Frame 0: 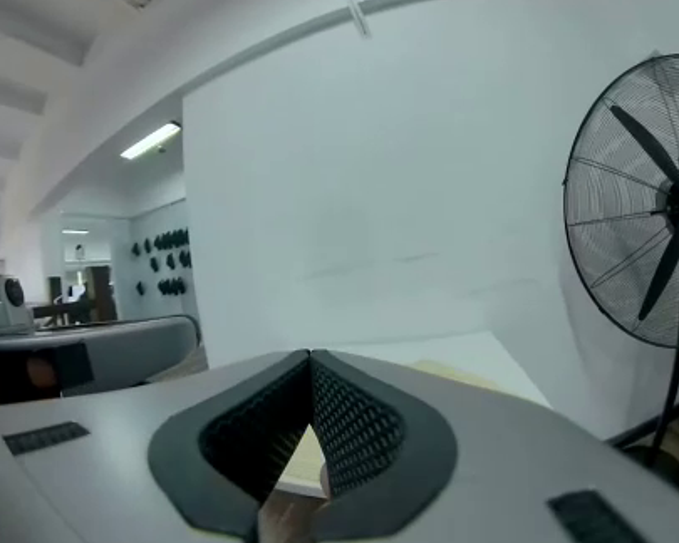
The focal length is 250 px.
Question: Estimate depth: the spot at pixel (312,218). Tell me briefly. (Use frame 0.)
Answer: Estimated at 37.4 inches.

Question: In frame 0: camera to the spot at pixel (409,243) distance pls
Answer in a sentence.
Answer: The spot at pixel (409,243) sits about 34.1 inches away.

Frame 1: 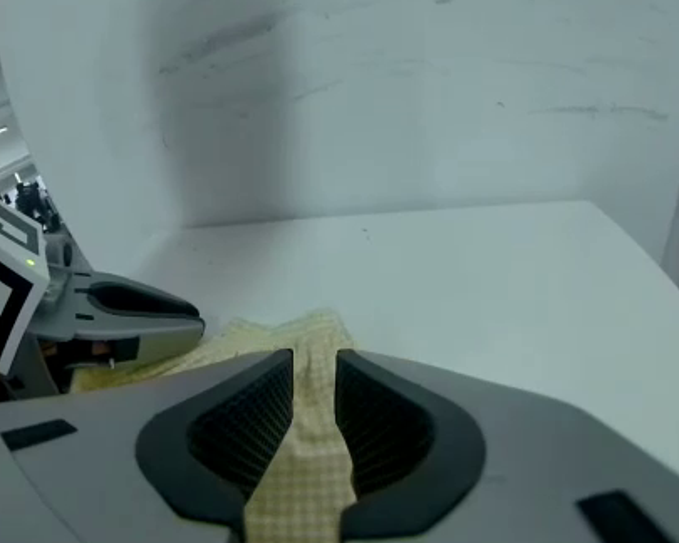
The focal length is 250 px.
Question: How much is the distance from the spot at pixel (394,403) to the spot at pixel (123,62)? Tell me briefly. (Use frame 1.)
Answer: Straight line: 21.3 inches.

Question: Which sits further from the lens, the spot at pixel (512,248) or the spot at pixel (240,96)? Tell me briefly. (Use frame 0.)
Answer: The spot at pixel (240,96).

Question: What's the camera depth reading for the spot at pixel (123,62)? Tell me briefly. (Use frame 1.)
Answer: 9.2 inches, roughly.

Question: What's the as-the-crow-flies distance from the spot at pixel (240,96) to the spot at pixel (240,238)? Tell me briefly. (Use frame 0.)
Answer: About 28.0 inches apart.

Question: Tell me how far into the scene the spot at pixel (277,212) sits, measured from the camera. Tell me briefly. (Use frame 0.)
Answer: Maybe 38.8 inches.

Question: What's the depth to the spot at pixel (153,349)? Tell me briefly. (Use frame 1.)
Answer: Close to 6.3 inches.

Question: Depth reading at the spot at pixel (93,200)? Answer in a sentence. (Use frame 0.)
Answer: That's 127.7 inches.

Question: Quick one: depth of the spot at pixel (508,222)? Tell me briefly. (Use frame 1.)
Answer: 11.8 inches, roughly.

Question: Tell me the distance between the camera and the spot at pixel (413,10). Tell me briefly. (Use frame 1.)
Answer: About 7.6 inches from the camera.

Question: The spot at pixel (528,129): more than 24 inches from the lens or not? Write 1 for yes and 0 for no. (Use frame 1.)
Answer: 0

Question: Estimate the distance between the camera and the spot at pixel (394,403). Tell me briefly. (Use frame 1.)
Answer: Roughly 3.0 inches from the viewpoint.

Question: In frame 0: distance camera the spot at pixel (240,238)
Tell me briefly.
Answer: 41.2 inches or so.

